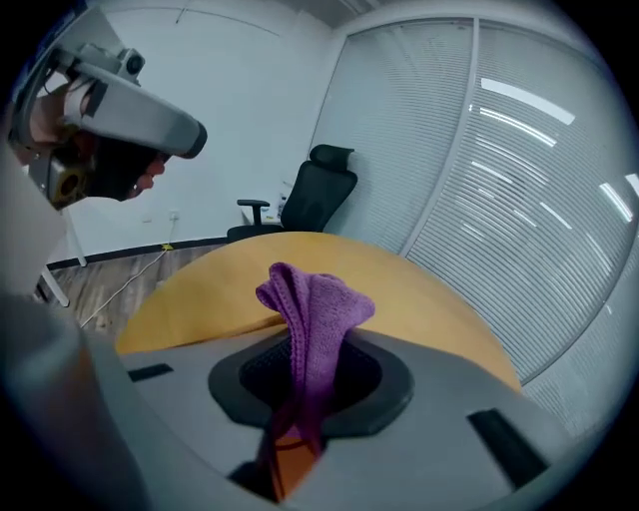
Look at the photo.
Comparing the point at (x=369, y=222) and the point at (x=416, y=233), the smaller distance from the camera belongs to the point at (x=416, y=233).
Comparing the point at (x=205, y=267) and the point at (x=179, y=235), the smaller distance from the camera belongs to the point at (x=205, y=267).
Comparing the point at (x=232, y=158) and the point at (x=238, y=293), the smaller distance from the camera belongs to the point at (x=238, y=293).
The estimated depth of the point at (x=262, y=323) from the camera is twenty-two centimetres.
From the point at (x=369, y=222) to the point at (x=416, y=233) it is thirty-two centimetres.
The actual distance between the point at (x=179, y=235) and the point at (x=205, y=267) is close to one hundred fifty-two centimetres.
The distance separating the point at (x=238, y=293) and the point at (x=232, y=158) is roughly one hundred forty-five centimetres.
